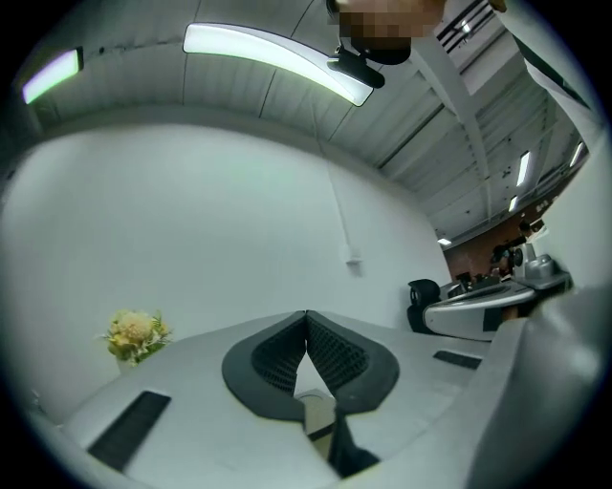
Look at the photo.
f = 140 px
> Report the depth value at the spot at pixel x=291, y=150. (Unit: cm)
about 96.3 cm
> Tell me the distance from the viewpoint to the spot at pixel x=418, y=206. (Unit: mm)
about 1922 mm
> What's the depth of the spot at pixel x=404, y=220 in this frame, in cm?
about 136.9 cm
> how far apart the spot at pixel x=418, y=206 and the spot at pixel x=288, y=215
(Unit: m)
about 2.293 m
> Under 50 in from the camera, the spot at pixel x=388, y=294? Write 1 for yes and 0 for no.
1
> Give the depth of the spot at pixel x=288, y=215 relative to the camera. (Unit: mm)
about 693 mm
